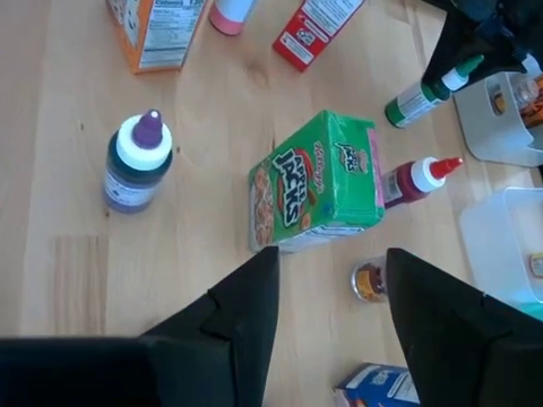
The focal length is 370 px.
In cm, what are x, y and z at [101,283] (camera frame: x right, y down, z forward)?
(-11.5, 5.4, 26.0)

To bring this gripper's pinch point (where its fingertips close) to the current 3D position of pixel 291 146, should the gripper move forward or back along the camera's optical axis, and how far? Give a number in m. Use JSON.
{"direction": "forward", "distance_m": 0.157}

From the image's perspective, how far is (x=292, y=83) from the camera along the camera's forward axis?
38.4 cm

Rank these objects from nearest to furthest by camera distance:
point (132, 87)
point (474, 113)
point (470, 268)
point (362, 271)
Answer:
point (132, 87)
point (362, 271)
point (470, 268)
point (474, 113)

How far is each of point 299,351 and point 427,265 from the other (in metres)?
0.242

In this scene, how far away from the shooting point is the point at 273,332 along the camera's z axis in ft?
0.308

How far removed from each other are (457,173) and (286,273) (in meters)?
0.289

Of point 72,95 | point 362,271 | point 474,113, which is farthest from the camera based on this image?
point 474,113

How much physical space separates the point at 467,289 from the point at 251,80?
12.82 inches

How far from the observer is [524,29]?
297mm

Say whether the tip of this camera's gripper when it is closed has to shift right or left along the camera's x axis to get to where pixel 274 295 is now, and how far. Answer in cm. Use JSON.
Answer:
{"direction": "left", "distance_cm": 1.9}

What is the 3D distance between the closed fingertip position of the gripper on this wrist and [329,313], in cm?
23.5

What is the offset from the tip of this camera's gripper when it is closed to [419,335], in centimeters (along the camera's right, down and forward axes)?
(1.4, 1.2, -2.7)

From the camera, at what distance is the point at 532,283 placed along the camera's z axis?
0.462 meters

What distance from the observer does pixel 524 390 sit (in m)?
0.048

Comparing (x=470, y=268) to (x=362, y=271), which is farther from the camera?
(x=470, y=268)

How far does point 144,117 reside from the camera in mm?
184

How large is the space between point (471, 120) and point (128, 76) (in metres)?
0.421

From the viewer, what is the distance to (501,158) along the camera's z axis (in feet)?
1.605

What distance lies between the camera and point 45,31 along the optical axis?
0.293 metres

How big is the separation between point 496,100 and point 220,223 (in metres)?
0.383

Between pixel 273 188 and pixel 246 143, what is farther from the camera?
pixel 246 143

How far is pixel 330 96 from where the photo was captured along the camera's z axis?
402 mm

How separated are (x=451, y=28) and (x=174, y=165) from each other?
0.937 feet

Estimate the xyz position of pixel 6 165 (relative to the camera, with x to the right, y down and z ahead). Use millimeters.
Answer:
(-175, -25, 258)

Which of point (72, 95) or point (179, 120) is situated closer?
point (72, 95)

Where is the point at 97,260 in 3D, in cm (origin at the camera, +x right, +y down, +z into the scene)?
(-11.9, 3.9, 26.3)
